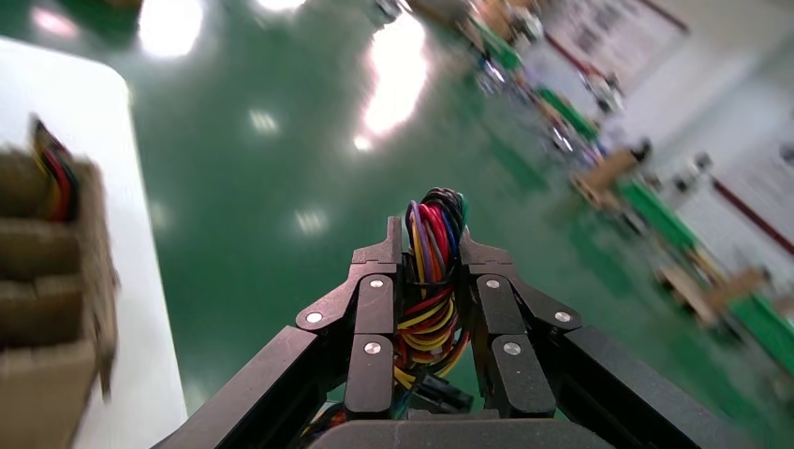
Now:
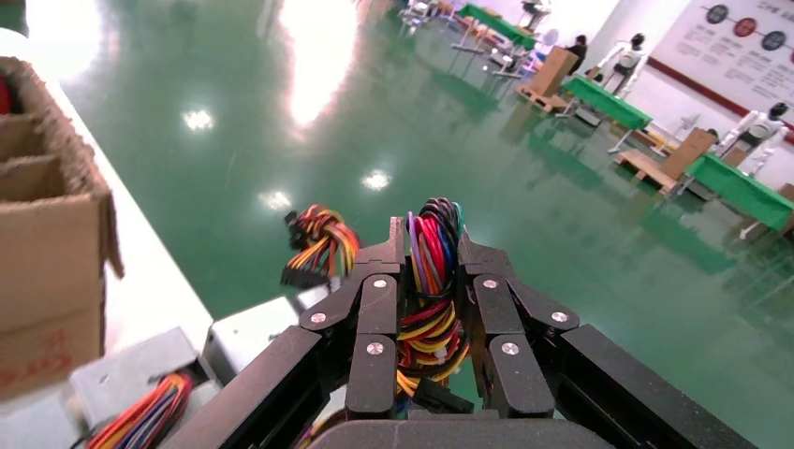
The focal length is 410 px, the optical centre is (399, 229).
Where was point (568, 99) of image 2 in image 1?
[620, 200]
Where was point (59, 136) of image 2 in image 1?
[94, 244]
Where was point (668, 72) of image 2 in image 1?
[731, 199]
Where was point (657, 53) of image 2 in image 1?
[724, 177]
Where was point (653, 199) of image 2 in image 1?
[685, 324]
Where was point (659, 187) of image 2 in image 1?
[695, 313]
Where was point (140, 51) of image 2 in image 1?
[228, 62]
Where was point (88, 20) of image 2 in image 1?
[193, 23]
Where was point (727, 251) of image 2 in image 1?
[758, 399]
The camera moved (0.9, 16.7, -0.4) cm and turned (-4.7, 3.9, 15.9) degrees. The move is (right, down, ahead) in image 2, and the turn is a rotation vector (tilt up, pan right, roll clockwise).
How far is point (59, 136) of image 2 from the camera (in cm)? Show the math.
In image 1: (94, 244)
Lens distortion: small
Without the rotation = (94, 244) rotated by (4.7, -3.9, -15.9) degrees = (64, 302)
Disparity in y = 302 - 136 = 166 px
Pixels from centre = 302 - 229 = 73 px
Depth = (focal length * move down - pixels from centre * move ahead) / disparity = (410 * 16.7 - 73 * (-0.4)) / 166 = (6847 - (-29.2)) / 166 = 6876.2 / 166 = 41.4 cm
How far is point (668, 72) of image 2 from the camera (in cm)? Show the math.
In image 1: (731, 199)
Lens distortion: small
Without the rotation = (731, 199) rotated by (4.7, -3.9, -15.9) degrees = (668, 84)
Disparity in y = 84 - 72 = 12 px
Pixels from centre = 84 - 229 = -145 px
Depth = (focal length * move down - pixels from centre * move ahead) / disparity = (410 * 16.7 - (-145) * (-0.4)) / 12 = (6847 - 58) / 12 = 6789 / 12 = 565.8 cm
